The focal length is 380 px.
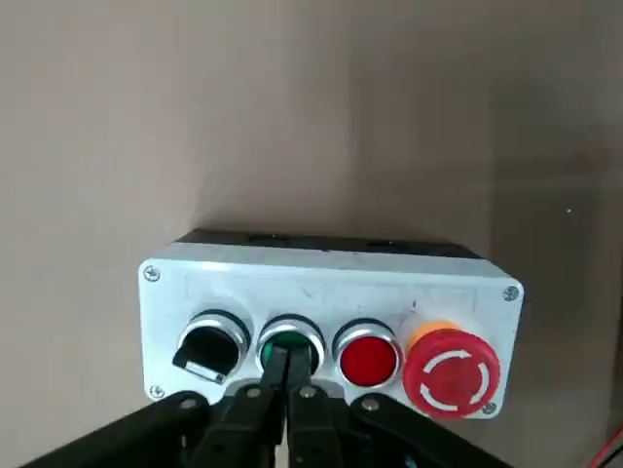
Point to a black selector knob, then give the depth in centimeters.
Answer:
(209, 343), 15.5 centimeters

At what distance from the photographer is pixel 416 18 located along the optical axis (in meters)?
0.200

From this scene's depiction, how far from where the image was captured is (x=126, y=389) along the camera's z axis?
0.249 m

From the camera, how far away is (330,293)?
0.164m

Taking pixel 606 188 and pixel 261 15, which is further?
pixel 606 188

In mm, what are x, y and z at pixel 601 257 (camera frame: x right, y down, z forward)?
(176, 11, 229)

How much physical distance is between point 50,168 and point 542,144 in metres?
0.284

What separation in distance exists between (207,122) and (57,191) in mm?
99

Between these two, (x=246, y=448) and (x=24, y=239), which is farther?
(x=24, y=239)

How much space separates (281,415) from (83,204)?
177 mm

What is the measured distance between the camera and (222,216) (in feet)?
0.732

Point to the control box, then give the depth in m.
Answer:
[328, 335], 0.166 m

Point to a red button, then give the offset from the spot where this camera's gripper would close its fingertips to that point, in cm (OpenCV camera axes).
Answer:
(368,356), offset (3.1, -0.2, 0.2)

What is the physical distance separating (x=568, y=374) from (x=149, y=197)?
28.9 cm

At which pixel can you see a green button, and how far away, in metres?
[290,341], 0.158 metres

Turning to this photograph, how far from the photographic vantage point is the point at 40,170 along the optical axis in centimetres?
21.7

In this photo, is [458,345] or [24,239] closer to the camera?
[458,345]

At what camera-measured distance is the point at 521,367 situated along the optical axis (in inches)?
9.67

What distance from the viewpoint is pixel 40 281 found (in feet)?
0.761

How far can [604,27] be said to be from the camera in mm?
201

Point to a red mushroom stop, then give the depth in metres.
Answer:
[451,368], 0.148 metres

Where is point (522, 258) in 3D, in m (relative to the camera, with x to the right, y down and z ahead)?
(0.128, 0.012, 0.229)
